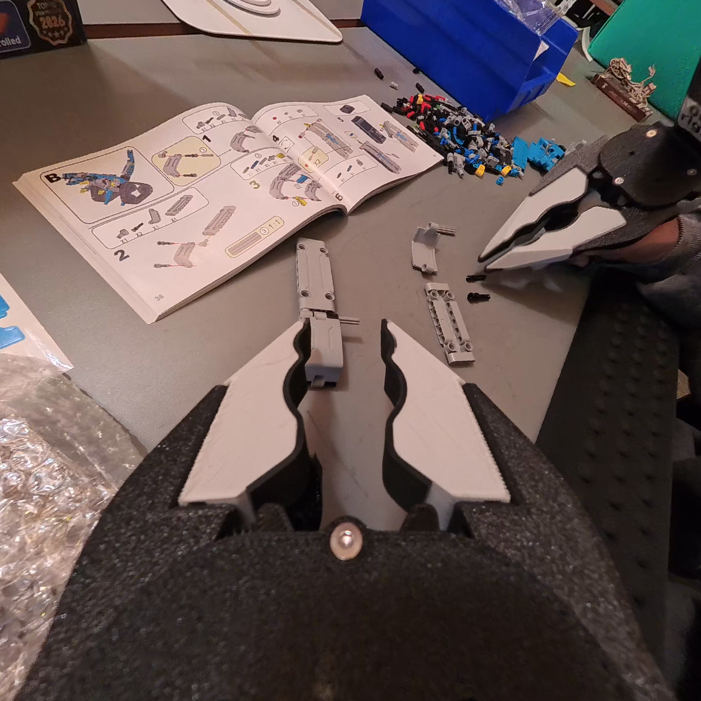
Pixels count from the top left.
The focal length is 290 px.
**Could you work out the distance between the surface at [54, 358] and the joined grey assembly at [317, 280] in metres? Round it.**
Straight line: 0.15 m.

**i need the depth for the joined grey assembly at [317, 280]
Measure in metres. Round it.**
The camera is 0.20 m from the joined grey assembly at [317, 280].

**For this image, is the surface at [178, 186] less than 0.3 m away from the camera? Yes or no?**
yes

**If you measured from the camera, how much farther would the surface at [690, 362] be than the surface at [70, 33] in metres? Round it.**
I'd say 0.09 m.

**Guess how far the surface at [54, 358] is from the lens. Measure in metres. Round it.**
Somewhere near 0.15 m.

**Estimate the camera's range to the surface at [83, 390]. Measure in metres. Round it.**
0.15 m, roughly.

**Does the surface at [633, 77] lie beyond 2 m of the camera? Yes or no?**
no

